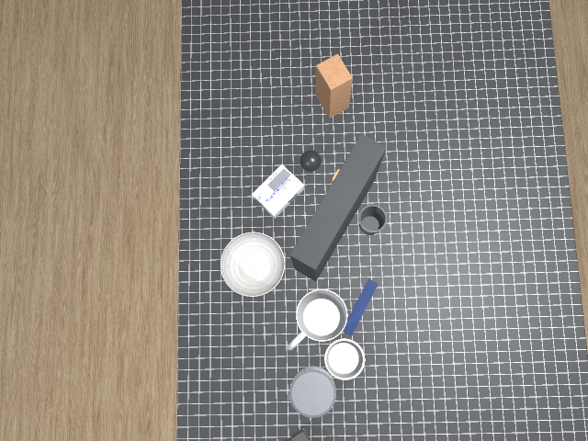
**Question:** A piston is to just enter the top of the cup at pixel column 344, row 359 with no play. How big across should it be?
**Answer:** approximately 6.1cm

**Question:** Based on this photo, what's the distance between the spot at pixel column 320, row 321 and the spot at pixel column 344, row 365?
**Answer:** approximately 8.7cm

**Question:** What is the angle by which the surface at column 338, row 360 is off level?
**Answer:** approximately 0 degrees

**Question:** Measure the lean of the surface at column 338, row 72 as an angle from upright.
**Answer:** approximately 90 degrees

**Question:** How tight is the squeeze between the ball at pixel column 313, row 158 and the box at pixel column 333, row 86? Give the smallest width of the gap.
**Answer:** approximately 7.5cm

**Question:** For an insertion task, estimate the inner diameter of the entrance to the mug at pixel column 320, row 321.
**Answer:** approximately 8.0cm

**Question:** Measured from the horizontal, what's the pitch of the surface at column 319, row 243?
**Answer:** approximately 0 degrees

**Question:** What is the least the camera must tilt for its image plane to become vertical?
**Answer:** approximately 79 degrees

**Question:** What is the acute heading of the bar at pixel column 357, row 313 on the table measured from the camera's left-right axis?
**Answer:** approximately 62 degrees

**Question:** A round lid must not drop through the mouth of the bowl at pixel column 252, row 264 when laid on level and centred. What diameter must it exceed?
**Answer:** approximately 11.1cm

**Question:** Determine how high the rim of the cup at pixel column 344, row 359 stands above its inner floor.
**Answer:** approximately 4.7cm

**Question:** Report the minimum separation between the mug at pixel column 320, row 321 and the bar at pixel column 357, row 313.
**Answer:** approximately 0.8cm

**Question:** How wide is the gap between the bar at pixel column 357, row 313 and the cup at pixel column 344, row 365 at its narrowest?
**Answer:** approximately 0.9cm

